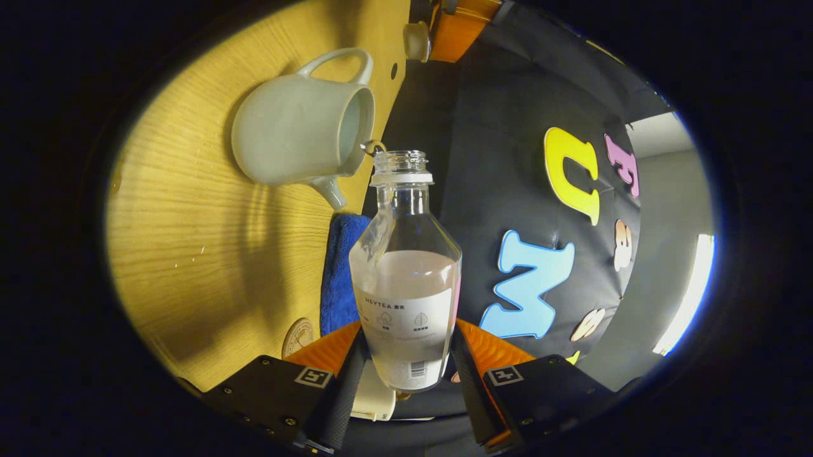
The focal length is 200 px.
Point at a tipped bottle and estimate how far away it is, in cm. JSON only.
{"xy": [405, 280], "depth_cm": 8.4}
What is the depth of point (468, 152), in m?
0.41
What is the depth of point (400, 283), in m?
0.08
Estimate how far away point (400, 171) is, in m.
0.09
